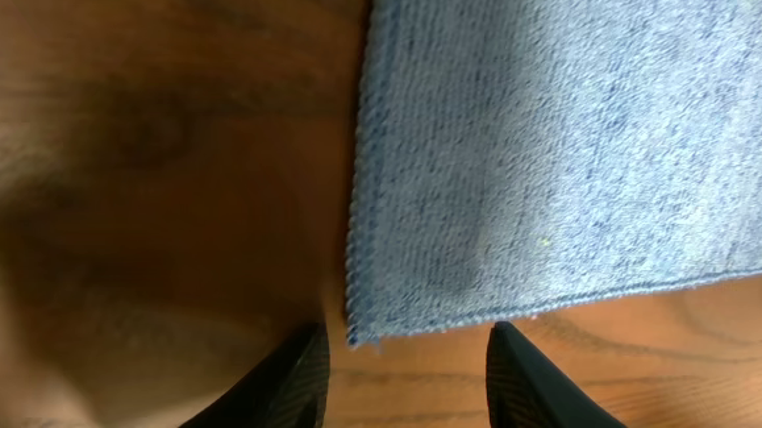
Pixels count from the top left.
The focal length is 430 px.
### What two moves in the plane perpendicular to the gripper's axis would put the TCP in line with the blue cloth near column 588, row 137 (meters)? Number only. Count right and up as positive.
(0.052, 0.034)

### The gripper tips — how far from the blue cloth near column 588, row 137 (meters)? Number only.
0.075

